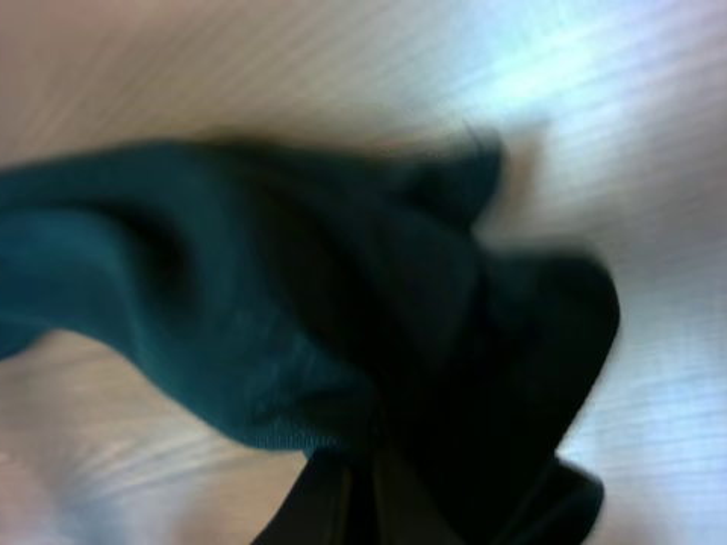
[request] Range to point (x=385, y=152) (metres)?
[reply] 0.254 m
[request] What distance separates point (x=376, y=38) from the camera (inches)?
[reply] 9.3 in
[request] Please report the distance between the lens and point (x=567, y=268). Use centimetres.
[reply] 23.1 cm
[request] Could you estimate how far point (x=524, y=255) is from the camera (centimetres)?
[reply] 24.1 cm
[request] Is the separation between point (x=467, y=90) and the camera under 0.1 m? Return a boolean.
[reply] false
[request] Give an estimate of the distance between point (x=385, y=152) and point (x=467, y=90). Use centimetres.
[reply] 5.1 cm
